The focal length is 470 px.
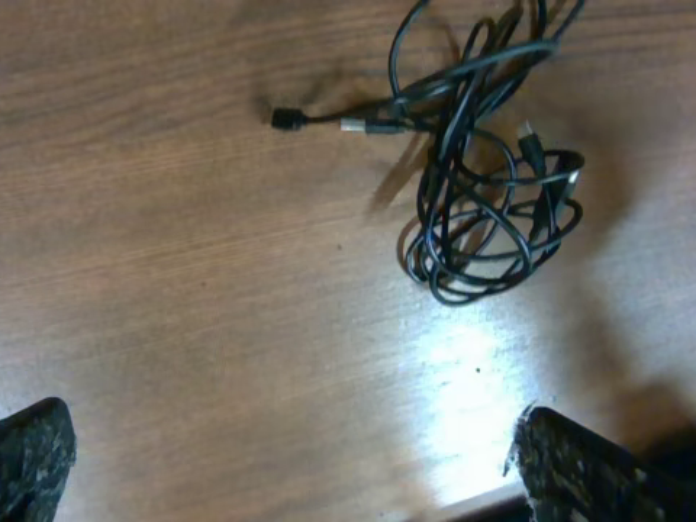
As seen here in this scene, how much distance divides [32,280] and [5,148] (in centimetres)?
6.5

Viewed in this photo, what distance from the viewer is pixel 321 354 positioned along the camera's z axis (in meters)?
0.286

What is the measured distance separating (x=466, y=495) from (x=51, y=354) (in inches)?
11.85

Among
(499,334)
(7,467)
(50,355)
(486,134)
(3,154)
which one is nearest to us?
(7,467)

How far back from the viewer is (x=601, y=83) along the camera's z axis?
0.963 feet

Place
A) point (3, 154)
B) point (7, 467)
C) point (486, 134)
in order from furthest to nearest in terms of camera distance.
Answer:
point (486, 134), point (3, 154), point (7, 467)

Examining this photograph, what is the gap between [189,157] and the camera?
0.231 meters

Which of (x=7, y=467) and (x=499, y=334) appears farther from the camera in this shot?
(x=499, y=334)

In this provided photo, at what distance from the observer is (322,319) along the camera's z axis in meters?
0.280

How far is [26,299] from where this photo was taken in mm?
225

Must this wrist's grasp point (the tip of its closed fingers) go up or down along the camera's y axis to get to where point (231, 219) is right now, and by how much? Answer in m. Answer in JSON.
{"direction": "up", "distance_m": 0.056}

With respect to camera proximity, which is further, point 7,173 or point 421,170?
point 421,170

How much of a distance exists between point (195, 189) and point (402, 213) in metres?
0.117

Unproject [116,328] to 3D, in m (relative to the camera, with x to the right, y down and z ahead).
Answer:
(-0.125, 0.036, 0.243)

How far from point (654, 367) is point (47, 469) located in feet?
1.372

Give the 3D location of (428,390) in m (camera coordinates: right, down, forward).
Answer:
(0.053, 0.087, 0.319)

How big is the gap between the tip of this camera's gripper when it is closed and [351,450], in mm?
238

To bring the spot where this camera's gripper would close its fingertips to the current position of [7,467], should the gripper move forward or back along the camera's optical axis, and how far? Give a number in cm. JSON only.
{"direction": "back", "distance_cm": 2.6}

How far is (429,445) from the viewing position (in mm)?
333

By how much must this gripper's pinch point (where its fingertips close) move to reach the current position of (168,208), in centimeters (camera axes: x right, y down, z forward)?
(-8.3, -6.1, 14.0)

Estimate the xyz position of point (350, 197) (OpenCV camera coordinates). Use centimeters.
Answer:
(0.1, -3.5, 26.4)

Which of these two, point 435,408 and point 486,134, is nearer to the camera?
point 486,134

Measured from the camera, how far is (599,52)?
28.8 cm

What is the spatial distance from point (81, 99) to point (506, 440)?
34.8 cm

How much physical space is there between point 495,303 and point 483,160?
94mm

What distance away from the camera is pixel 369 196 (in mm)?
268

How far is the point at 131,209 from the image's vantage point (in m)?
0.229
